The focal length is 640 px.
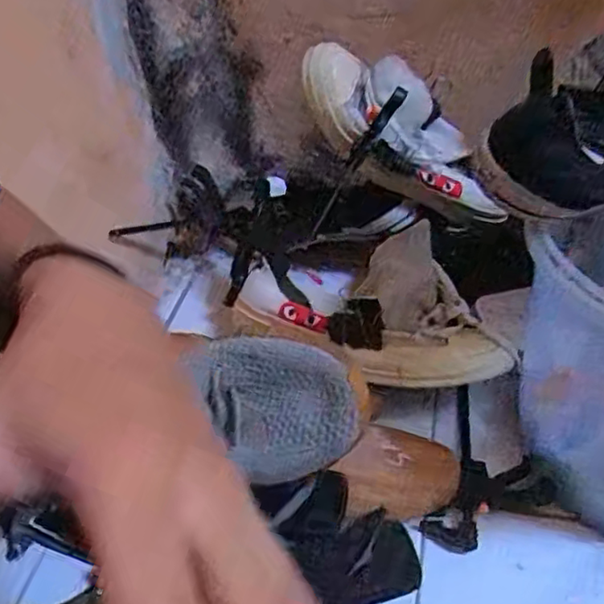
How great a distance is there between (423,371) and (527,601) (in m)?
0.188

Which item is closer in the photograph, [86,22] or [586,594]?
[586,594]

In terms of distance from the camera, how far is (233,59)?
0.802 metres

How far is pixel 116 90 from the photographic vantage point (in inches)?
26.98

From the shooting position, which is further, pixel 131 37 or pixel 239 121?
pixel 239 121

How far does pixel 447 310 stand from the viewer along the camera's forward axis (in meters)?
0.574

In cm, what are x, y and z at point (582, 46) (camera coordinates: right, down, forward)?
(31.2, -28.4, 71.5)

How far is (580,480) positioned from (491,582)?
0.347 feet

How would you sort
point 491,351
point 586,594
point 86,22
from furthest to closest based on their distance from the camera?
point 86,22
point 491,351
point 586,594

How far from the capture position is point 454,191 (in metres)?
0.653

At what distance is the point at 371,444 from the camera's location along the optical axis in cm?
51.5

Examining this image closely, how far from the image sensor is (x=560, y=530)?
19.70 inches

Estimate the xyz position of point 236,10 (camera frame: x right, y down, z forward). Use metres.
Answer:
(-0.076, -0.342, 0.751)

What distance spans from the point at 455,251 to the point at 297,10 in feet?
1.107

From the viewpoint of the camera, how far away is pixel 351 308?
0.575 meters

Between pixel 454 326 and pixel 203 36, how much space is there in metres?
0.456

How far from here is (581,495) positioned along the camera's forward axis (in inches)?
19.71

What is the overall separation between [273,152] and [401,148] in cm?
29.4

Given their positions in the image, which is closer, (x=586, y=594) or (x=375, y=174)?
(x=586, y=594)

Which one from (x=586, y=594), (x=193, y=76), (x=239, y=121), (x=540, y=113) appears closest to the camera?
(x=540, y=113)

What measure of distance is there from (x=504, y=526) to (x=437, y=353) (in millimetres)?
145

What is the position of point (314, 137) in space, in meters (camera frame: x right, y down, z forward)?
(0.017, -0.217, 0.844)

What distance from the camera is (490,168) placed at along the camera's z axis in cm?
40.4
